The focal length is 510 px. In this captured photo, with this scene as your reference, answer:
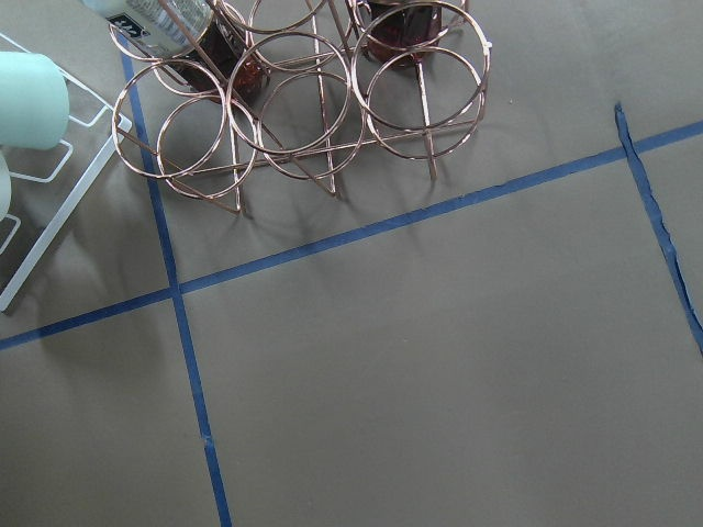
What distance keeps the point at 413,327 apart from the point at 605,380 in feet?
0.490

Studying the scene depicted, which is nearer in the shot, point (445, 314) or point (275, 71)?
point (445, 314)

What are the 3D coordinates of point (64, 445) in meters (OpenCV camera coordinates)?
(-0.265, 0.165, 0.469)

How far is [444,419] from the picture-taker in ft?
1.331

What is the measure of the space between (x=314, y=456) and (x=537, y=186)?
0.286 m

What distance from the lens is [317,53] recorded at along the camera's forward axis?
0.458 meters

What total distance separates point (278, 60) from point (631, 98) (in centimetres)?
30.0

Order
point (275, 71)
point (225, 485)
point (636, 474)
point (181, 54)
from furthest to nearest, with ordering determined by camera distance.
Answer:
1. point (275, 71)
2. point (225, 485)
3. point (636, 474)
4. point (181, 54)

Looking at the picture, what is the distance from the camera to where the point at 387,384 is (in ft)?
1.370

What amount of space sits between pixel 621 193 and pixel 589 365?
0.135m

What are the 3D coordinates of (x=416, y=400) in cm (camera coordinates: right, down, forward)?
(5.2, 10.8, 41.2)

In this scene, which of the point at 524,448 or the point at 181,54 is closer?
the point at 181,54

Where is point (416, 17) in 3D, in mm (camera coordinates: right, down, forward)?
(46, -179, 366)

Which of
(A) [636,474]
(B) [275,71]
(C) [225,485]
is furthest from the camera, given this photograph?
(B) [275,71]

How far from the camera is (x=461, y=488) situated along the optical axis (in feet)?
1.305

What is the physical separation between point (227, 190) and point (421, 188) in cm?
15.9

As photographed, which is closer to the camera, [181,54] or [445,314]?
[181,54]

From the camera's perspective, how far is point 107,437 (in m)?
0.462

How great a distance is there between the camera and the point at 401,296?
423 millimetres

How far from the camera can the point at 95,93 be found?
0.497m

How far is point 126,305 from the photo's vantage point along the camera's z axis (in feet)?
1.548

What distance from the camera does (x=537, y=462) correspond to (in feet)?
1.276

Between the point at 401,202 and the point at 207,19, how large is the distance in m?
0.200
